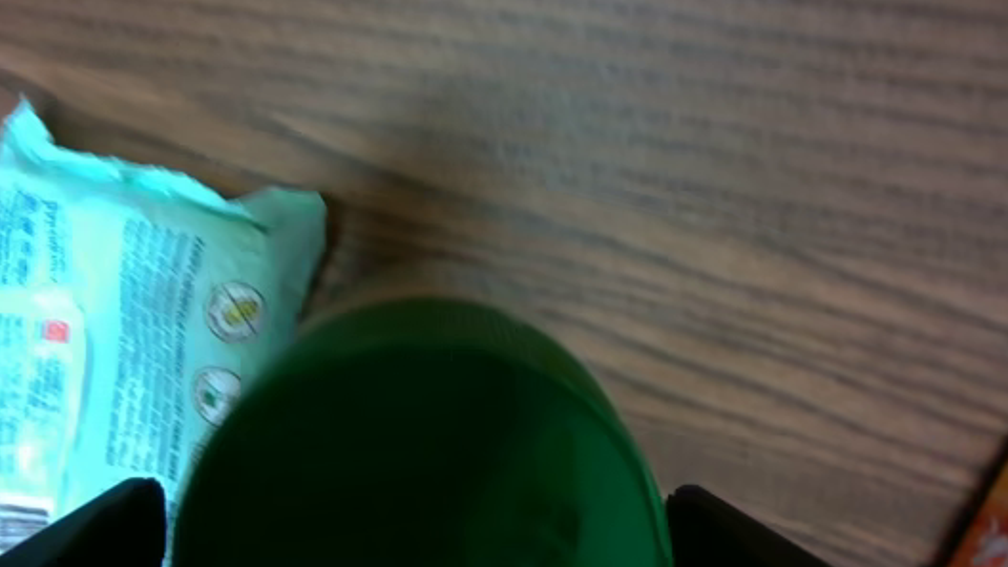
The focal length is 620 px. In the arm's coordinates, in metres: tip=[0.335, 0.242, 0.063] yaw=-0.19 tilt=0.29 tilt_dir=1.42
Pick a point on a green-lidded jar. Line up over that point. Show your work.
Green-lidded jar: pixel (420, 497)
Going straight down, the gripper lands at: (417, 515)
Offset right in the picture ≈ 0.001 m
Offset up in the picture ≈ 0.011 m
Picture right, in the arm's axes = (cos(yaw), sin(yaw)) = (cos(-0.19), sin(-0.19)) = (0.982, -0.189)
Picture up, in the arm's axes = (-sin(yaw), cos(yaw)) = (0.189, 0.982)
Move = offset right * picture right + offset up * picture up = 0.001 * (0.982, -0.189) + 0.011 * (0.189, 0.982) = (0.003, 0.011) m
Goal = tip + move = (0.335, 0.242) + (0.003, 0.011) = (0.338, 0.253) m
Distance to move = sqrt(0.003^2 + 0.011^2) = 0.011 m
Lined up before moving (within 0.02 m)? 0.011 < 0.02, so yes
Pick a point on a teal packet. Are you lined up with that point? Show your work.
Teal packet: pixel (146, 273)
Going straight down, the gripper lands at: (417, 515)
Offset right in the picture ≈ -0.060 m
Offset up in the picture ≈ 0.032 m
Picture right, in the arm's axes = (cos(yaw), sin(yaw)) = (cos(-0.19), sin(-0.19)) = (0.982, -0.189)
Picture up, in the arm's axes = (-sin(yaw), cos(yaw)) = (0.189, 0.982)
Move = offset right * picture right + offset up * picture up = -0.060 * (0.982, -0.189) + 0.032 * (0.189, 0.982) = (-0.053, 0.043) m
Goal = tip + move = (0.335, 0.242) + (-0.053, 0.043) = (0.282, 0.285) m
Distance to move = sqrt((-0.053)^2 + 0.043^2) = 0.068 m
Lined up (within 0.02 m)? 0.068 >= 0.02, so no
